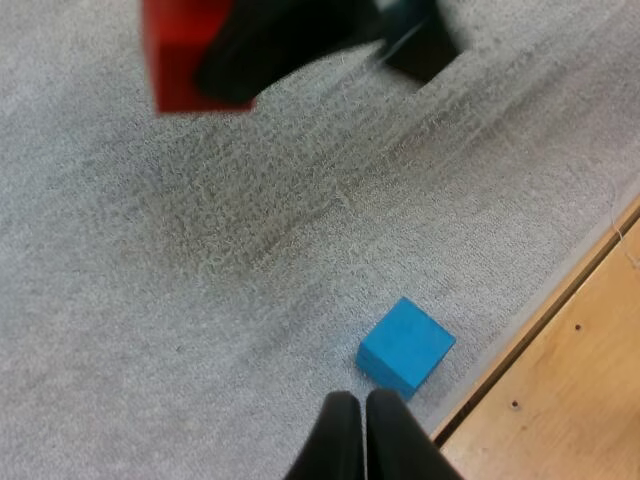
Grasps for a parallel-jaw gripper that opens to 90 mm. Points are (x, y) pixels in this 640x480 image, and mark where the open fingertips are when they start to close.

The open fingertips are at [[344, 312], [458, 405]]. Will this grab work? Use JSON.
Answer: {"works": true}

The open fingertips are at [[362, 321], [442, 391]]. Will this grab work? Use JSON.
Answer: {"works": true}

